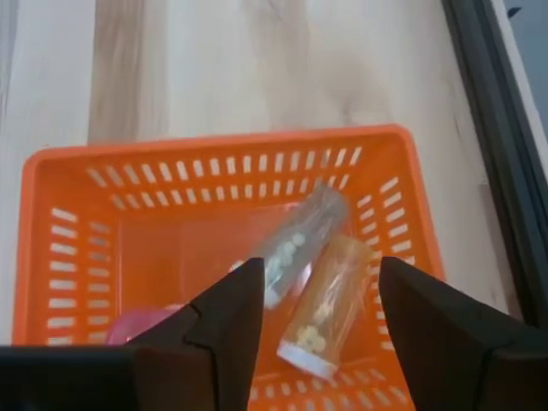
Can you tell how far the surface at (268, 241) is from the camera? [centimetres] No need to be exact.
About 18 centimetres.

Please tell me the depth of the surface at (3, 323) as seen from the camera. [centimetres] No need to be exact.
The depth is 18 centimetres.

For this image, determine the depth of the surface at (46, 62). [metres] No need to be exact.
That's 0.22 metres.

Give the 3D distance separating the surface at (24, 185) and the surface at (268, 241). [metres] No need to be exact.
About 0.10 metres, straight-line.

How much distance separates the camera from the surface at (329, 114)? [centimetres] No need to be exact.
The camera is 22 centimetres from the surface at (329, 114).

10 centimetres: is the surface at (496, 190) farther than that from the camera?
Yes.

